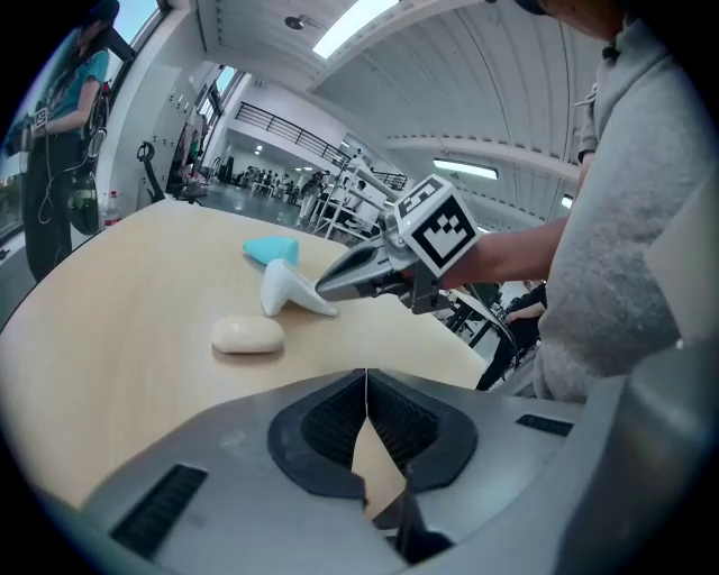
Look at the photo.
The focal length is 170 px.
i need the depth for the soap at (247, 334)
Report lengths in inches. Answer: 7.3 in
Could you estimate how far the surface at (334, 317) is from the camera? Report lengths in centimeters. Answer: 35.0 cm
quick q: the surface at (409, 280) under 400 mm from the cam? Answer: yes
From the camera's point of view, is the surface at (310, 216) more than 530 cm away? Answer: no
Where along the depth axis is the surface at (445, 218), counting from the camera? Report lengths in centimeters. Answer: 13.6 cm
